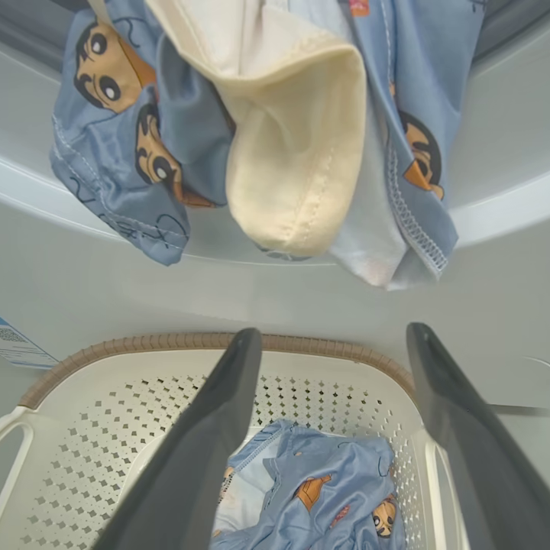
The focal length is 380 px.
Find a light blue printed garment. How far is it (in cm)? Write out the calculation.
Location: (137, 170)
Edges: (66, 48), (196, 205)
Apparent size = √((196 − 66)² + (205 − 48)²) = 204 px
Real size ≈ 7.8 cm
Distance from the camera = focal length × real size ÷ apparent size = 380 × 7.8 ÷ 204 = 14.5 cm
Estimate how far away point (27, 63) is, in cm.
15.3
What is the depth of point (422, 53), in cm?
12.4
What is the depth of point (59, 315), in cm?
28.9
